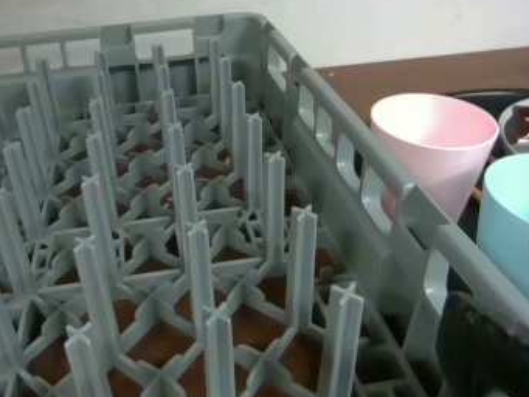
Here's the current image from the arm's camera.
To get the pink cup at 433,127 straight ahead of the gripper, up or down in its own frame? Shift down.
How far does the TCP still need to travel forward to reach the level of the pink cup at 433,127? 254 millimeters more.
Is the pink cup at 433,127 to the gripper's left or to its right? Right.
